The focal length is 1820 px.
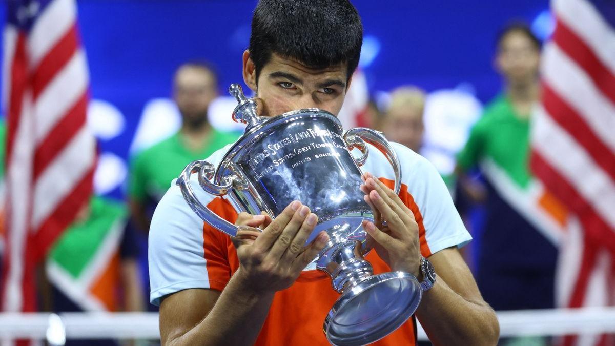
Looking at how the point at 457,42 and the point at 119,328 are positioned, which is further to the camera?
the point at 457,42

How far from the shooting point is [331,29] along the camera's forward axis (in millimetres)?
3902

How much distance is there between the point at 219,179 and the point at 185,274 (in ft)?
1.79

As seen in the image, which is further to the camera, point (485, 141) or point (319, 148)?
point (485, 141)

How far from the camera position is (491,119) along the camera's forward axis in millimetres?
10773

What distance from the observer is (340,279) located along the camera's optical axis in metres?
3.42

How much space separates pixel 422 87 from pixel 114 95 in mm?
2186

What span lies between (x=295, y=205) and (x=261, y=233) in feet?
0.30

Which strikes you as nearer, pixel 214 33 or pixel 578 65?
pixel 578 65

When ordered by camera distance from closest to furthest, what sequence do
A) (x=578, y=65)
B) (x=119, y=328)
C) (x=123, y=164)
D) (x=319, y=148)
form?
(x=319, y=148), (x=119, y=328), (x=578, y=65), (x=123, y=164)

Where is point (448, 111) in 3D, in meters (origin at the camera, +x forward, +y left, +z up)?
(12.76, -0.99, 0.43)

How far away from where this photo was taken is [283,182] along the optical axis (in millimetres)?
3416

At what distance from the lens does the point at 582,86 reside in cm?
946

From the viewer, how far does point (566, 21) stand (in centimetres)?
948

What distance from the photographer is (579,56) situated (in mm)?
9477

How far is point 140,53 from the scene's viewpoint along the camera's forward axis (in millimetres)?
12930

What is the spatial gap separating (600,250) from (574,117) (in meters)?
0.77

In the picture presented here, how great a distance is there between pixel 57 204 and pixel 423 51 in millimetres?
4170

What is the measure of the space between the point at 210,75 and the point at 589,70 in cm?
256

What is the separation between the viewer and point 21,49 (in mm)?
9305

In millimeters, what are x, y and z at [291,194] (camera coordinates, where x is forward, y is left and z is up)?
(3387, 29, -39)

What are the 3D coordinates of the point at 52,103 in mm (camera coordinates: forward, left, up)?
(9508, 1338, 362)

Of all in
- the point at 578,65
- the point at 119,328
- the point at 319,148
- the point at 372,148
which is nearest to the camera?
the point at 319,148
